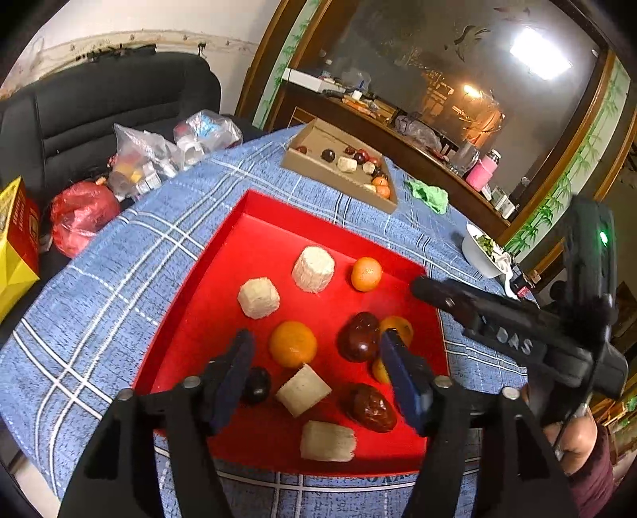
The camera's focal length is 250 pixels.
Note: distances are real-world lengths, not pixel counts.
Measured point to point, point column 415, row 230 and point column 165, row 171 are 0.68 meters apart.
Looking through the camera, point column 233, row 275 is about 0.21 meters away.
Measured point to point, point column 246, row 175 and point column 425, row 344 are 0.31 meters apart.
Along the camera's viewing axis, point column 213, row 186 is 0.27 meters out.
The 3D distance between point column 233, row 275 and point column 213, row 186 comes to 0.13 meters.
Taking point column 332, row 449 as the reference, point column 165, row 171 is farther away by 0.46 meters.
Between point column 415, row 230 and point column 246, row 175, the one that lies farther from the camera is point column 415, row 230.
Relative to the camera, point column 425, row 344 sits at a depth of 0.23 meters.
